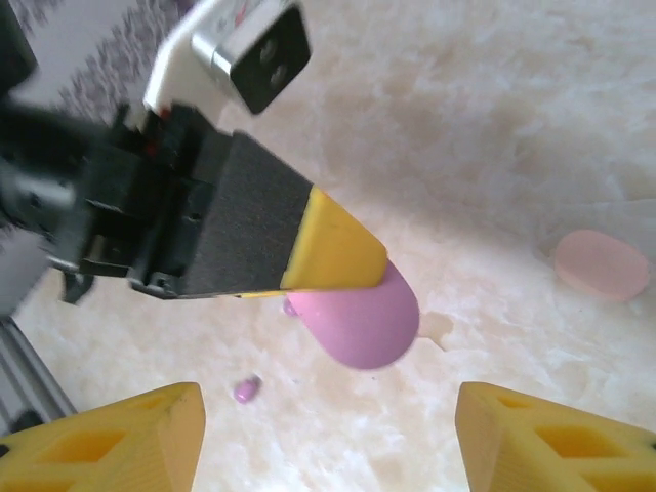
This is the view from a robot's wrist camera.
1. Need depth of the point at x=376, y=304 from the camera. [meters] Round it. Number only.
0.15
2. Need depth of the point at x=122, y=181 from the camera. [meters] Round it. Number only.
0.12
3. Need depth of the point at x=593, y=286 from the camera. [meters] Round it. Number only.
0.28
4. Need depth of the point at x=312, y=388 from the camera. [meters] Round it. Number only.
0.35
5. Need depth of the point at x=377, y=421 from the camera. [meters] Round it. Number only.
0.32
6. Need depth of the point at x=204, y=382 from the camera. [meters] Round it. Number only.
0.40
